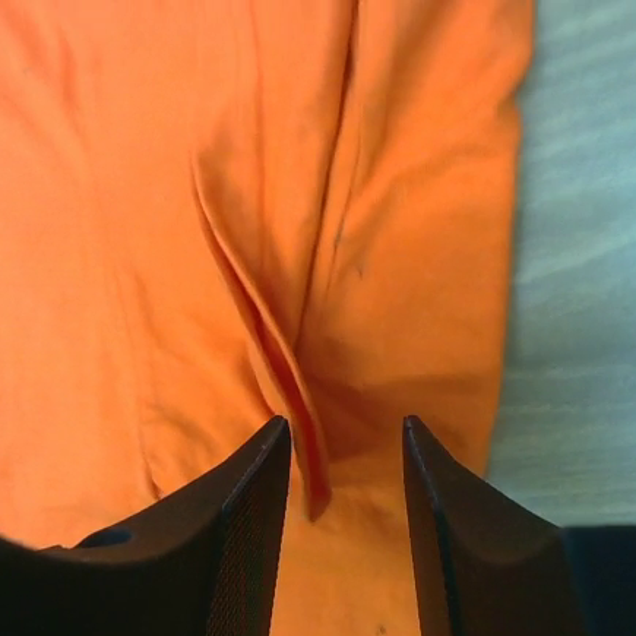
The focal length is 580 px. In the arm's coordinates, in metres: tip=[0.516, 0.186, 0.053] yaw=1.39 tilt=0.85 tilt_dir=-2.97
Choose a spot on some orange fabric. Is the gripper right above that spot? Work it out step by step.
Orange fabric: pixel (227, 215)
Where the gripper would land: (373, 414)
Error right in the picture ≈ -0.043 m
Error up in the picture ≈ 0.059 m
Picture right, in the arm's axes = (cos(yaw), sin(yaw)) = (cos(1.39), sin(1.39)) = (0.180, 0.984)
Picture up, in the arm's axes = (-sin(yaw), cos(yaw)) = (-0.984, 0.180)
Move = error right × picture right + error up × picture up = -0.043 × (0.180, 0.984) + 0.059 × (-0.984, 0.180) = (-0.066, -0.032) m
Target = tip + move = (0.516, 0.186) + (-0.066, -0.032) = (0.450, 0.154) m
Length of the move = √((-0.066)² + (-0.032)²) = 0.073 m
Lined up (within 0.02 m)? 0.073 ≥ 0.02, so no
